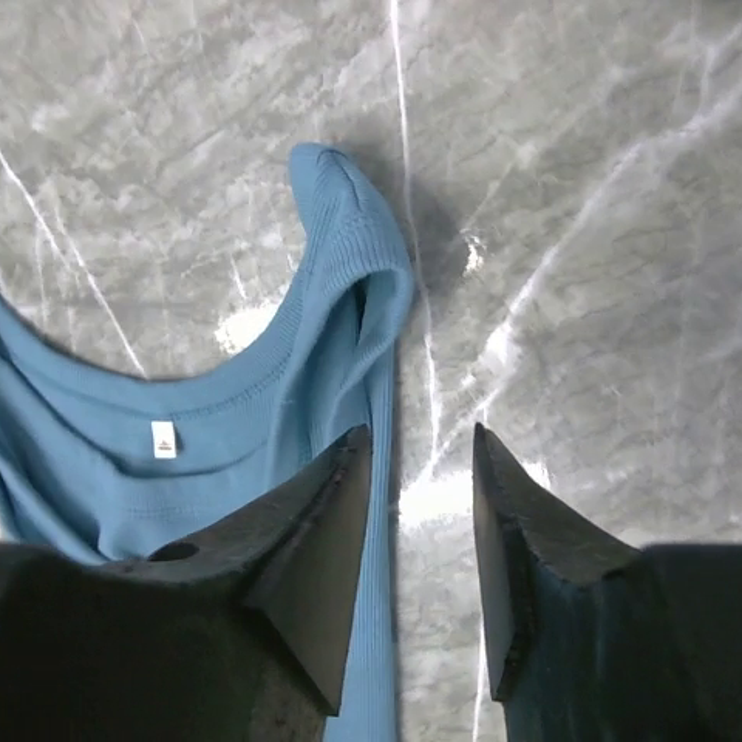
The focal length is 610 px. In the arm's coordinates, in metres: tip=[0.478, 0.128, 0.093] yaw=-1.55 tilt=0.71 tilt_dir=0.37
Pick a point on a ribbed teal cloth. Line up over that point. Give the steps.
Ribbed teal cloth: at (54, 433)
Spot straight below the gripper: (487, 376)
Offset right in the image ~ -0.202 m
Offset up in the image ~ -0.038 m
Image right, in the arm's axes = (cos(yaw), sin(yaw)) = (cos(-1.55), sin(-1.55)) = (0.021, -1.000)
Image up, in the arm's axes = (-sin(yaw), cos(yaw)) = (1.000, 0.021)
Move = offset right * image right + offset up * image up = -0.202 * (0.021, -1.000) + (-0.038) * (1.000, 0.021) = (-0.042, 0.201) m
New position = tip + move = (0.478, 0.128) + (-0.042, 0.201) = (0.436, 0.329) m
Length of the move = sqrt((-0.042)**2 + 0.201**2) = 0.205 m
Lined up already (within 0.02 m)? 0.205 >= 0.02, so no
